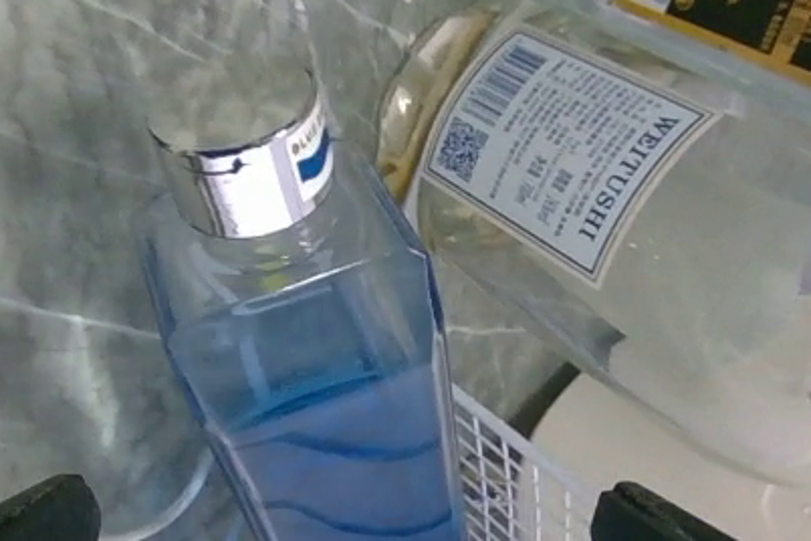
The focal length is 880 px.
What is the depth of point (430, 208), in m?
0.262
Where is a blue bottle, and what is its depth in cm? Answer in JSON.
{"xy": [287, 261], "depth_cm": 18.2}
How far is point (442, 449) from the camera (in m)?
0.224
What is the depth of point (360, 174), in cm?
19.4
